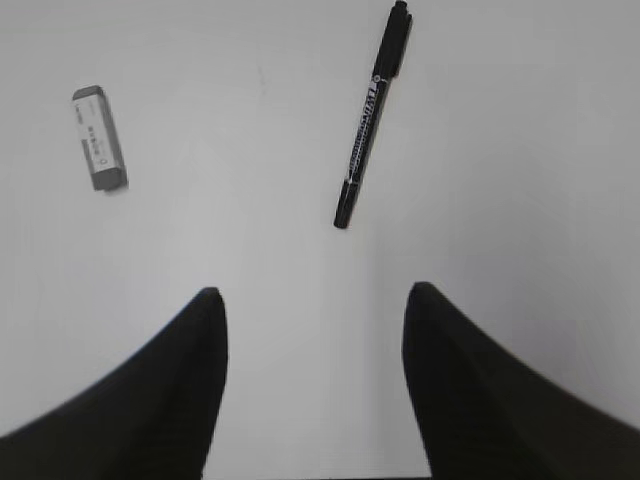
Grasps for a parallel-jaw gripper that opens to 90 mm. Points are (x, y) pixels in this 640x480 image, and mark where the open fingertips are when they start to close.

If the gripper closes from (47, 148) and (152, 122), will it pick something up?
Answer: Yes

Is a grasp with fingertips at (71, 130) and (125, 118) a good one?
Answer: Yes

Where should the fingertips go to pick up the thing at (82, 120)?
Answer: [[68, 147], [132, 129]]

